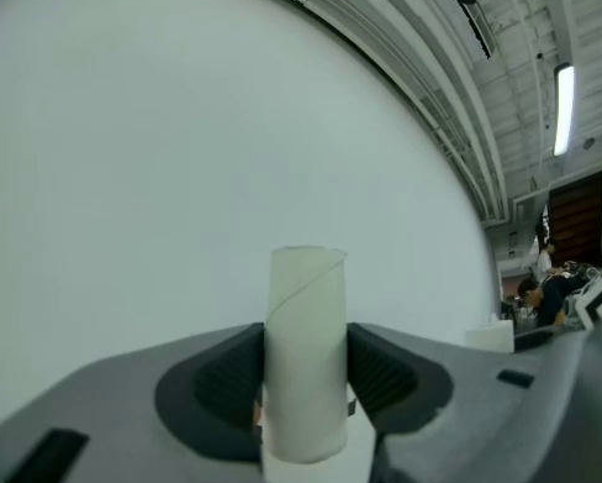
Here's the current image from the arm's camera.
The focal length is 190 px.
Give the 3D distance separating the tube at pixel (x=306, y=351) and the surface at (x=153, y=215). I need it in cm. roughly 22.5 cm
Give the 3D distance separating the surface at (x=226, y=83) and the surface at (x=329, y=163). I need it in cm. roughly 27.0 cm
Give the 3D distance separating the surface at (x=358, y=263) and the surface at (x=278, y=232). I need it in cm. roughly 17.9 cm
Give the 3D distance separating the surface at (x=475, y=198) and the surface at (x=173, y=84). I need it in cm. roughly 336.1 cm
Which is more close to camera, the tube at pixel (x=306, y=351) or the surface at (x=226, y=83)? Should be the tube at pixel (x=306, y=351).
